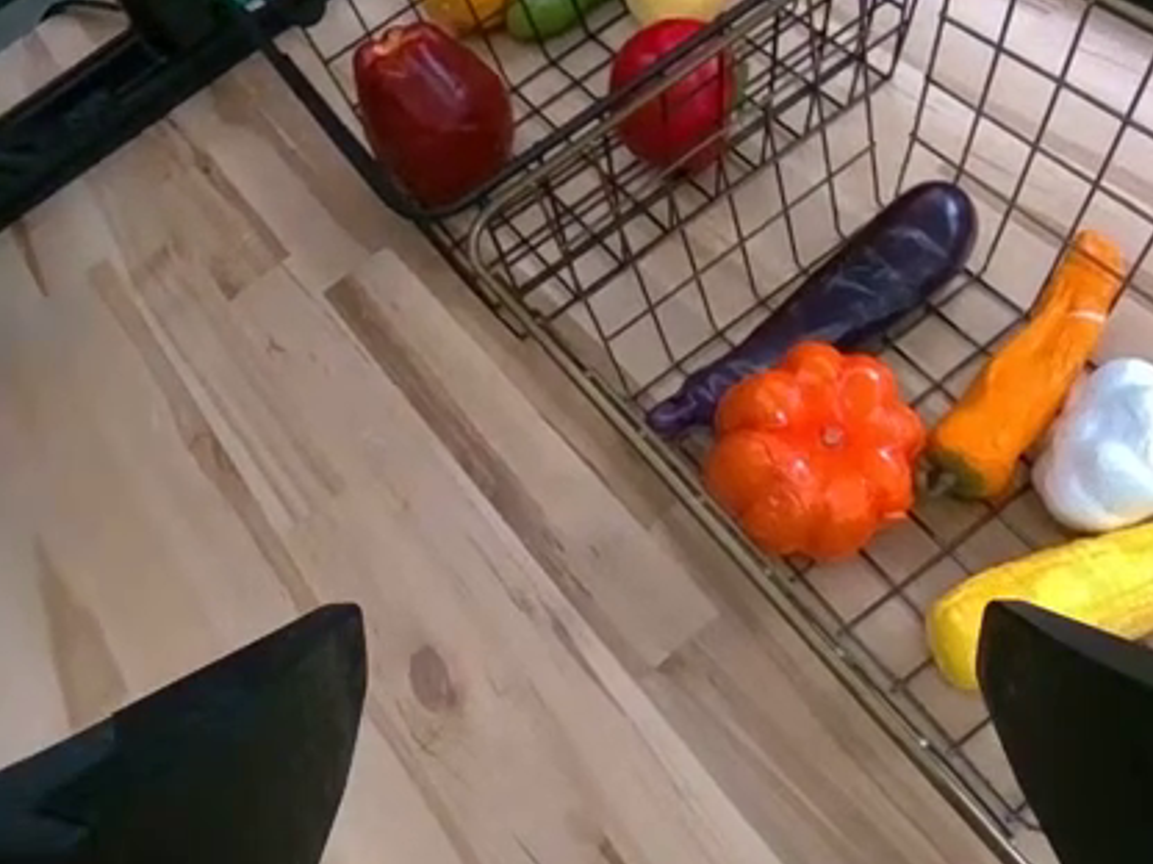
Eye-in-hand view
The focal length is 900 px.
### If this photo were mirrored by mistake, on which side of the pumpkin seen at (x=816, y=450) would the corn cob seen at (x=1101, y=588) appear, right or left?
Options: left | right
left

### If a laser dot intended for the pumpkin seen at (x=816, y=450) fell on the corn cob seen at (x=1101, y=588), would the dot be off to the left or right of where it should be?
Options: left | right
right

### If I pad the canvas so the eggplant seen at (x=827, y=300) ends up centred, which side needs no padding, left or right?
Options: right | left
left

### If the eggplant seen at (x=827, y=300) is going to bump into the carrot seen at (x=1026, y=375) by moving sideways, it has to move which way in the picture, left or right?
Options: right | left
right

